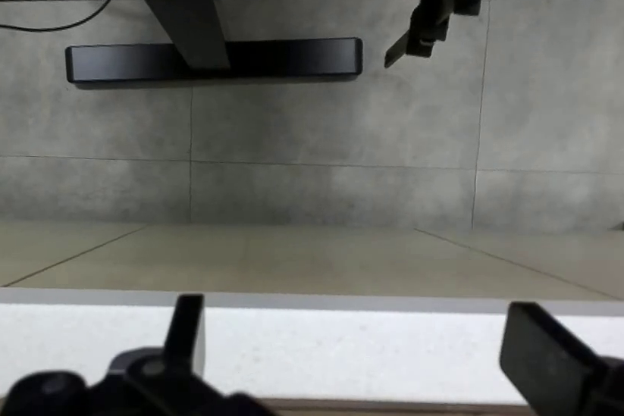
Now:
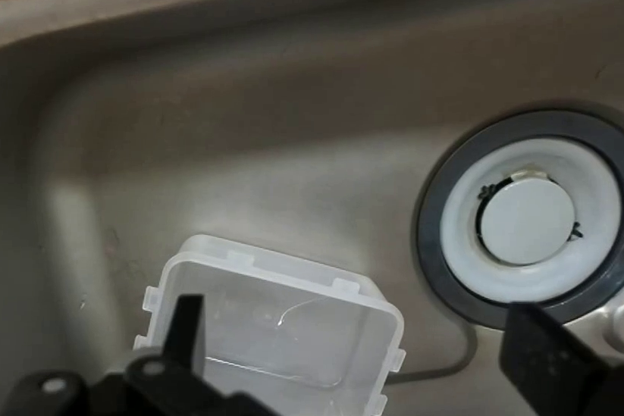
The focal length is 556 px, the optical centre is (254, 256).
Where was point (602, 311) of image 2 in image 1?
out of view
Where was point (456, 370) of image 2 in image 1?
out of view
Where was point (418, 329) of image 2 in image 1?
out of view
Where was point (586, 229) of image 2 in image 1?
out of view
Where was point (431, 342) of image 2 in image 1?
out of view
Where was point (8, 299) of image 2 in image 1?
out of view
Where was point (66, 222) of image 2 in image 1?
out of view
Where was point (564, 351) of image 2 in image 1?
on the gripper
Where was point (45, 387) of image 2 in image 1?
on the gripper
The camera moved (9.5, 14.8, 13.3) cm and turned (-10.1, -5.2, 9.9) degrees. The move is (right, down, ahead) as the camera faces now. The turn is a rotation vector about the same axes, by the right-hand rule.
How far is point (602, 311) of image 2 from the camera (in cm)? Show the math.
Match in image 1: out of view, so can't triangulate
Estimated depth ~ 47.5 cm
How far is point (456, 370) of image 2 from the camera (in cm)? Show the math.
Match in image 1: out of view, so can't triangulate
Estimated depth ~ 49.1 cm
